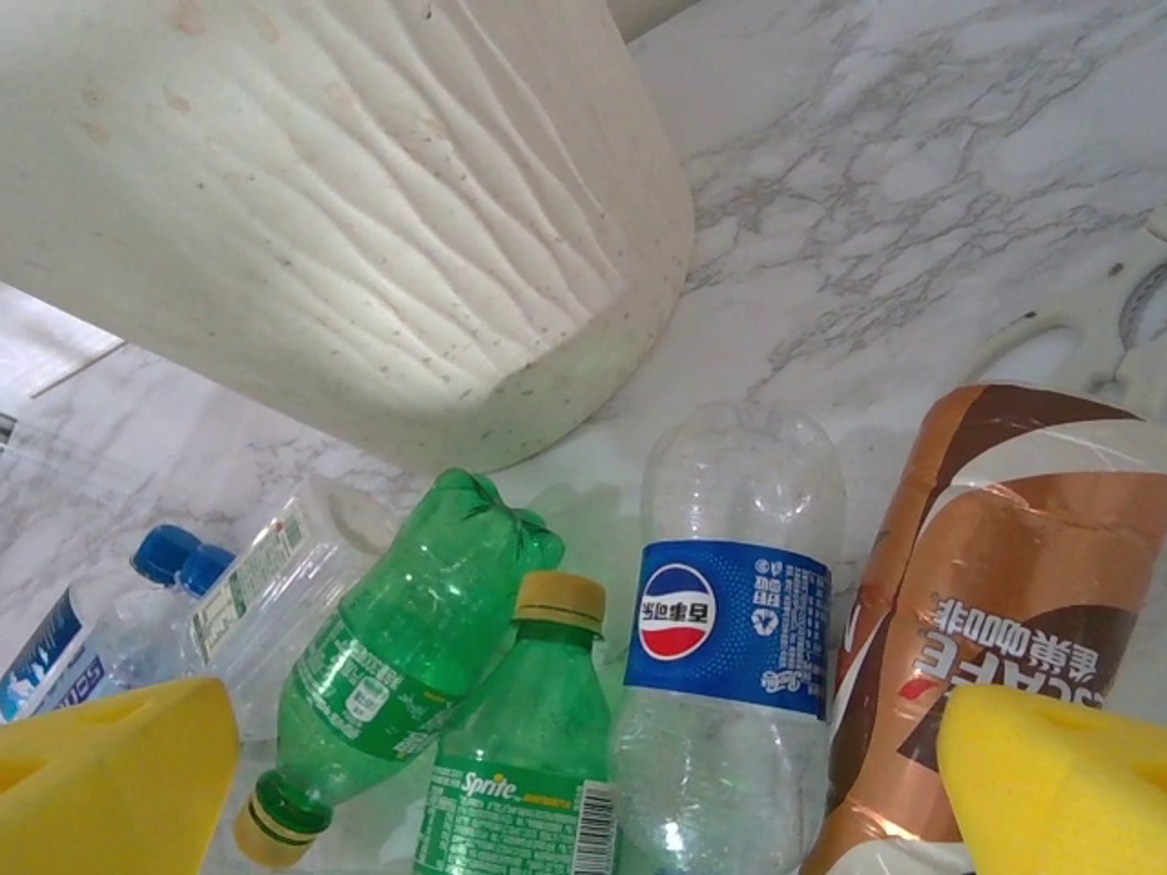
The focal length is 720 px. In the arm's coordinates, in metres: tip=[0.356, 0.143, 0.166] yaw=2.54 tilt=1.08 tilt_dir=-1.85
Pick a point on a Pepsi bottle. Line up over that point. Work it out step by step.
Pepsi bottle: at (719, 733)
Going straight down, the gripper lands at: (828, 801)
Offset right in the image ≈ -0.020 m
Offset up in the image ≈ 0.015 m
Image right, in the arm's axes = (cos(yaw), sin(yaw)) = (cos(2.54), sin(2.54)) = (-0.824, 0.566)
Image up, in the arm's axes = (-sin(yaw), cos(yaw)) = (-0.566, -0.824)
Move = offset right · image right + offset up · image up = -0.020 · (-0.824, 0.566) + 0.015 · (-0.566, -0.824) = (0.008, -0.024) m
New position = tip + move = (0.356, 0.143) + (0.008, -0.024) = (0.364, 0.119) m
Distance to move = √(0.008² + (-0.024)²) = 0.025 m
Lined up already (within 0.02 m)? 0.025 ≥ 0.02, so no
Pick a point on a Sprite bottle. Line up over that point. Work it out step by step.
Sprite bottle: at (407, 642)
Going straight down, the gripper lands at: (828, 801)
Offset right in the image ≈ -0.130 m
Offset up in the image ≈ 0.055 m
Image right, in the arm's axes = (cos(yaw), sin(yaw)) = (cos(2.54), sin(2.54)) = (-0.824, 0.566)
Image up, in the arm's axes = (-sin(yaw), cos(yaw)) = (-0.566, -0.824)
Move = offset right · image right + offset up · image up = -0.130 · (-0.824, 0.566) + 0.055 · (-0.566, -0.824) = (0.076, -0.119) m
New position = tip + move = (0.356, 0.143) + (0.076, -0.119) = (0.432, 0.024) m
Distance to move = √(0.076² + (-0.119)²) = 0.141 m
Lined up already (within 0.02 m)? 0.141 ≥ 0.02, so no
